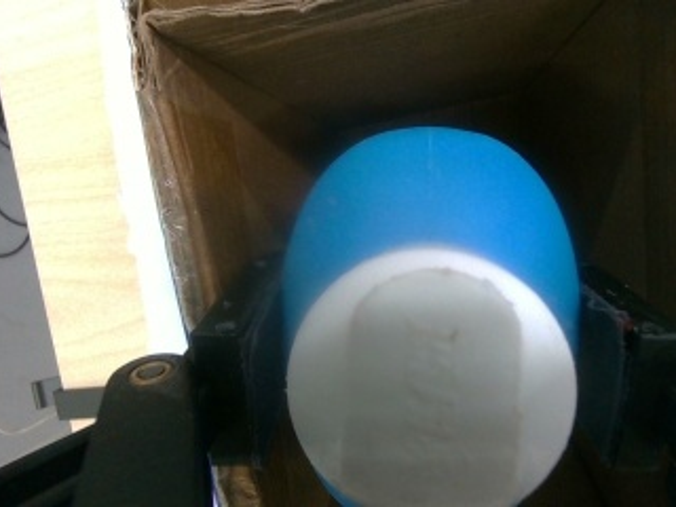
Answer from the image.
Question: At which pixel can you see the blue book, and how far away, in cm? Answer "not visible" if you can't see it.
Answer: not visible

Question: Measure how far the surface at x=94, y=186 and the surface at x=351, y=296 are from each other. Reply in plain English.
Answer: In the real scene, the surface at x=94, y=186 and the surface at x=351, y=296 are separated by 27.4 cm, point to point.

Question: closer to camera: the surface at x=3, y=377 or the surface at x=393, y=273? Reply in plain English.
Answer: Between the surface at x=3, y=377 and the surface at x=393, y=273, the one that comes first in depth is the surface at x=393, y=273.

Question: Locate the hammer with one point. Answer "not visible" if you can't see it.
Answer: not visible

